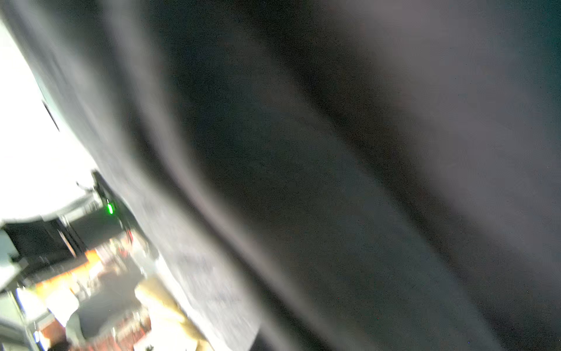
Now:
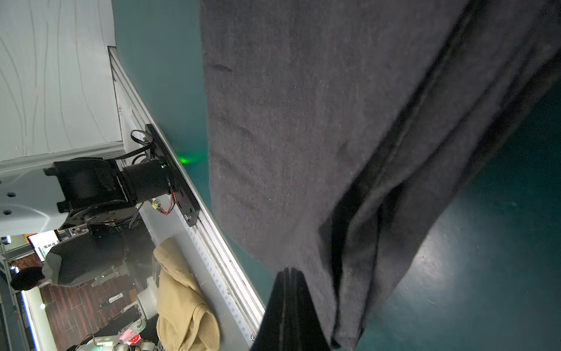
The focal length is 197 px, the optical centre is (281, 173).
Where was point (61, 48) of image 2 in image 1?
out of view
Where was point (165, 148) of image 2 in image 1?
[104, 185]
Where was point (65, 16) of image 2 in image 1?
out of view
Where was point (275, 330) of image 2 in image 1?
on the gripper
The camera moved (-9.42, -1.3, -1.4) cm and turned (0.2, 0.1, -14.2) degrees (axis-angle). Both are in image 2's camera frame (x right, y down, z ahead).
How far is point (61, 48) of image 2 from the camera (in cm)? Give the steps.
Same point in image 1: out of view, so can't triangulate
Depth by eye ≈ 39.1 cm
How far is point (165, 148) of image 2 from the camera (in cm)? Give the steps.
Same point in image 1: (104, 185)
Lens distortion: small
Without the rotation = (104, 185) rotated by (-0.2, -0.1, 14.2) degrees = (106, 142)
Parallax in x = 106 - 165 = -59 px
Pixels from centre = 106 - 281 = -175 px
Depth = (focal length * move right - pixels from centre * move ahead) / parallax = (197 * (-9.42) - (-175) * (-1.4)) / (-59) = (-1855.74 - 245) / (-59) = -2100.74 / (-59) = 35.6 cm
